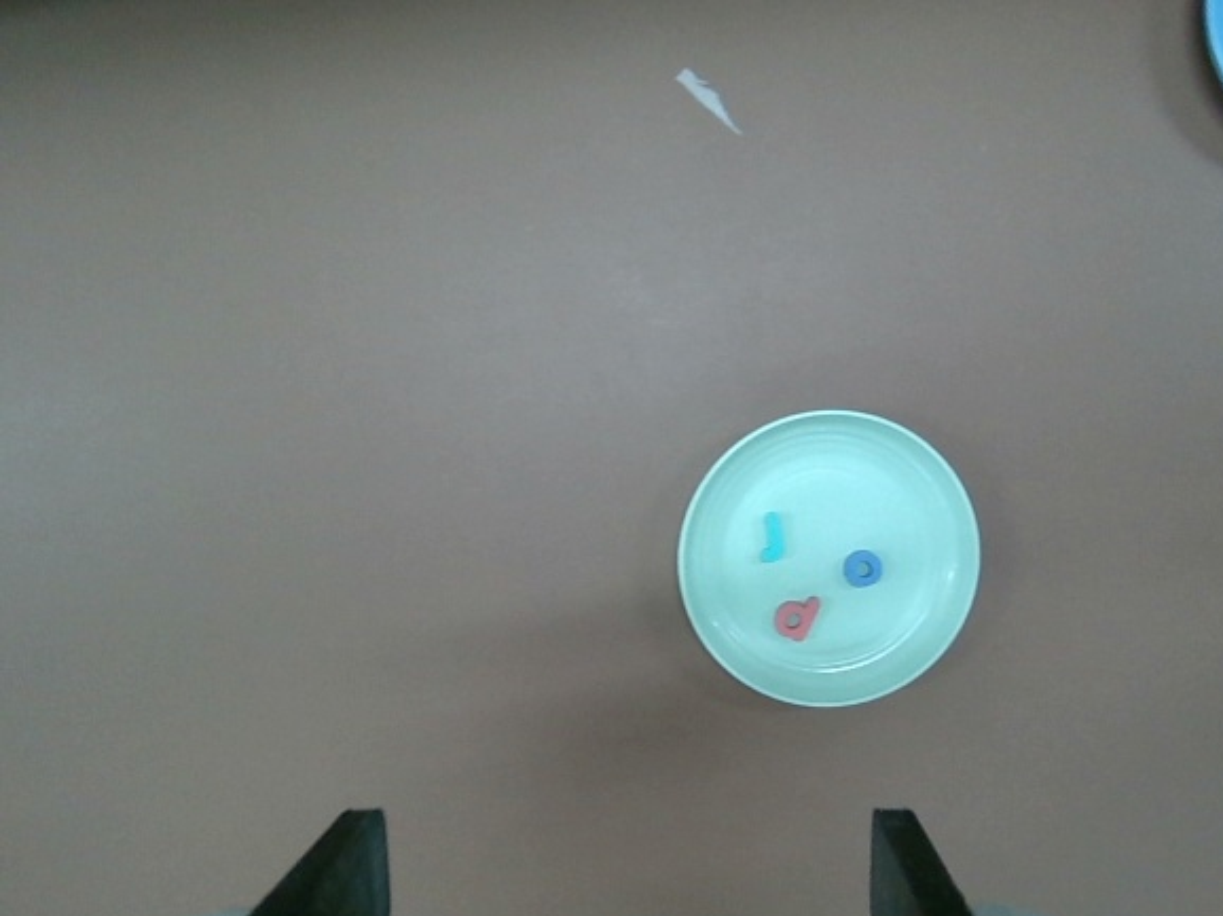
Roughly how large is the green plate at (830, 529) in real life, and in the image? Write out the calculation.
Physical size ~ 19.8 cm
Edges: (678, 558), (978, 558)
Size in the image = 978 - 678 = 300 px
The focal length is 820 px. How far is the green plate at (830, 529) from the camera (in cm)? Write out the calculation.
Depth = focal length * physical size / size in the image = 820 * 19.8 / 300 = 54.1 cm
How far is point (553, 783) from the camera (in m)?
0.58
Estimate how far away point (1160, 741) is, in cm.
57.9
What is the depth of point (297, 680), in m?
0.57
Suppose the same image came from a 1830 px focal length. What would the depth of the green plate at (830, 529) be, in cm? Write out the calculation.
Depth = focal length * physical size / size in the image = 1830 * 19.8 / 300 = 120.8 cm
